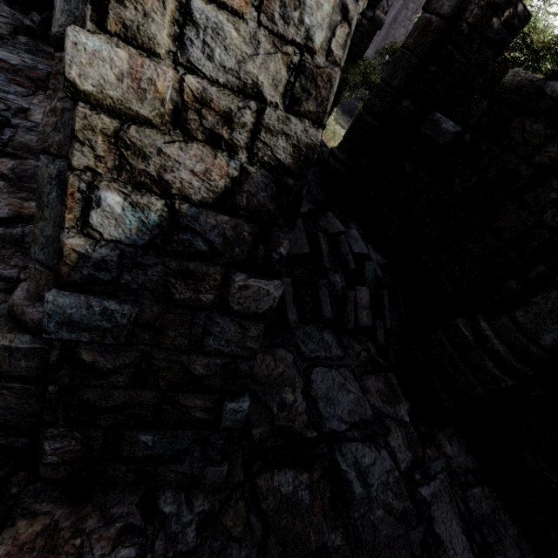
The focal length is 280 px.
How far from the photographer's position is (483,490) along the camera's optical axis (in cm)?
375

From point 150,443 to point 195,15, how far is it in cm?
267

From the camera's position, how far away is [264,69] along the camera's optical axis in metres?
1.54

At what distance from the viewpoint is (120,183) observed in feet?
4.99

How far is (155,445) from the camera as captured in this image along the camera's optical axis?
208 cm

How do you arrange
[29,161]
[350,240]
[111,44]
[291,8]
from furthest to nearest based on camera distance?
[350,240], [29,161], [291,8], [111,44]

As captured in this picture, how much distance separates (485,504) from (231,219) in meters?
4.81

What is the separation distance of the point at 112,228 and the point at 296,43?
1.46 m

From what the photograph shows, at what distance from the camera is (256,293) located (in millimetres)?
1894

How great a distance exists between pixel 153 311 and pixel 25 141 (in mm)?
4398

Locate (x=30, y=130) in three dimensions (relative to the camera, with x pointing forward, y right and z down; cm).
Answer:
(435, -388, -232)

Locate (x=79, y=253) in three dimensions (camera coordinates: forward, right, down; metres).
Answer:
(1.57, -1.12, -0.15)

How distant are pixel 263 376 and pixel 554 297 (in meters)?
3.55

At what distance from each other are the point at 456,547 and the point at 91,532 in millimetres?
3615

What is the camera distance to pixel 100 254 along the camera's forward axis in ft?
5.25

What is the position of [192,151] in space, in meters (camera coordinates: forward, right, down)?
(1.56, -0.49, -0.72)

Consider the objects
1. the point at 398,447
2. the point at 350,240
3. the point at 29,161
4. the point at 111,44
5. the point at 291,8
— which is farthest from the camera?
the point at 350,240

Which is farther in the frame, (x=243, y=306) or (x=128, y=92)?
(x=243, y=306)

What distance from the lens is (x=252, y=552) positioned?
221 cm

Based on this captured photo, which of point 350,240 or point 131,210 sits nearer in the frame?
point 131,210

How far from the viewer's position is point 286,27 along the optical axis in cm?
150

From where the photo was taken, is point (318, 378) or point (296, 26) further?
point (318, 378)

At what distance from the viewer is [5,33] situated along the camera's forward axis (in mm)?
5992
